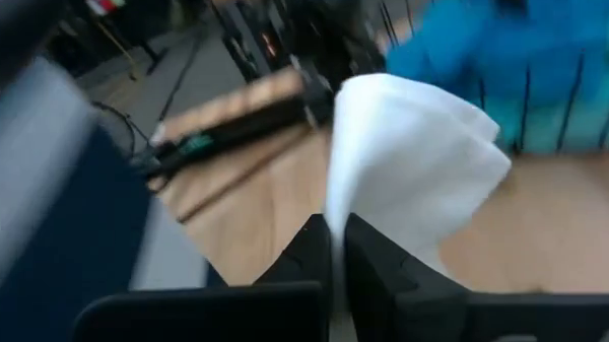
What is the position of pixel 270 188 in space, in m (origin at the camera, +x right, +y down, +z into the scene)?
(-0.042, 0.022, 0.415)

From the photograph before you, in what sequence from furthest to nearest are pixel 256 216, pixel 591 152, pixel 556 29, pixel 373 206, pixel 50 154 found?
pixel 256 216, pixel 591 152, pixel 556 29, pixel 50 154, pixel 373 206

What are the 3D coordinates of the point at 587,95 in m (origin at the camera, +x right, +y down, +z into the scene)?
(0.203, -0.054, 0.229)

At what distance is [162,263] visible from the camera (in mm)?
201

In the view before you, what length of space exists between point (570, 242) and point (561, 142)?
0.279 ft

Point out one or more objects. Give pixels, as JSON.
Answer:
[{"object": "fabric", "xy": [411, 175]}]

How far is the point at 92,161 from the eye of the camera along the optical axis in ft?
0.548

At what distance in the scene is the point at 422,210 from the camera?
0.129 metres

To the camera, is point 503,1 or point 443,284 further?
point 503,1

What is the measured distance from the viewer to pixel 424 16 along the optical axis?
10.98 inches

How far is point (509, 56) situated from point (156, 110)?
328.7 cm

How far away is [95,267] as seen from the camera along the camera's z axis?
0.491 ft

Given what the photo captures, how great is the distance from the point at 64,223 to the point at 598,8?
326 millimetres

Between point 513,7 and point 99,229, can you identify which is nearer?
point 99,229

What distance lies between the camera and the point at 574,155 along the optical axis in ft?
0.909

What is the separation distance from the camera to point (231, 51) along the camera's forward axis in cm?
226.6

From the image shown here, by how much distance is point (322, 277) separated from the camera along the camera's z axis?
0.064 meters

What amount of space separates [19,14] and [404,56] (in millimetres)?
247
